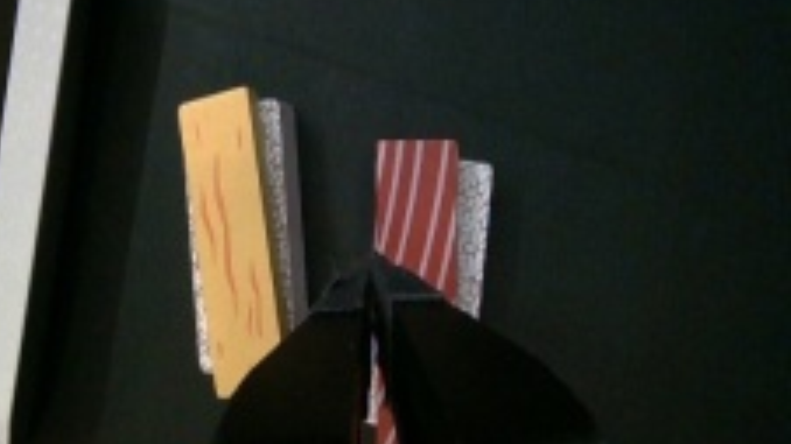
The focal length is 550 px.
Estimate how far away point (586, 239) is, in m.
0.184
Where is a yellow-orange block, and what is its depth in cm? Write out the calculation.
Position in the image: (218, 141)
Edges: (197, 247), (267, 238)
Span in the image = √((267 - 197)² + (247 - 238)²) = 71 px
True span ≈ 2.4 cm
Distance = focal length · true span / span in the image = 550 · 2.4 / 71 = 18.6 cm
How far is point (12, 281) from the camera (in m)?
0.197
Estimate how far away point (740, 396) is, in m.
0.175
